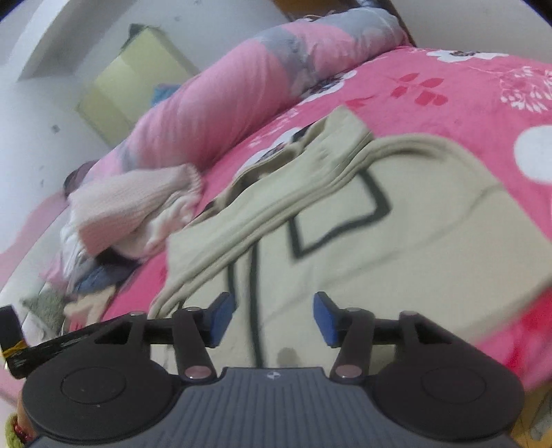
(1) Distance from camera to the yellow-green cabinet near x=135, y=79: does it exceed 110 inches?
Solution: No
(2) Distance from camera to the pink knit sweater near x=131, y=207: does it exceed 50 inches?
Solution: No
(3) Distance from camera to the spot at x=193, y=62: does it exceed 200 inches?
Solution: No
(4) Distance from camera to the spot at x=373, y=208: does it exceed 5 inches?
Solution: Yes
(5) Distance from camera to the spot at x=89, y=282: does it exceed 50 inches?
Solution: No
